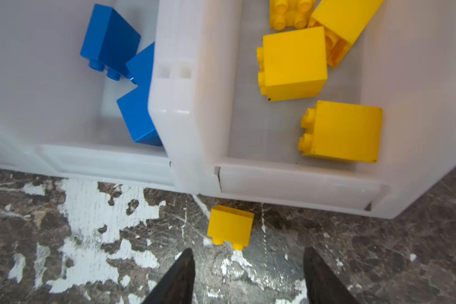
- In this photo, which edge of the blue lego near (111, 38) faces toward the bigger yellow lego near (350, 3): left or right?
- right
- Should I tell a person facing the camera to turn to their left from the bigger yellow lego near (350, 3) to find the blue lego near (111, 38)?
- no
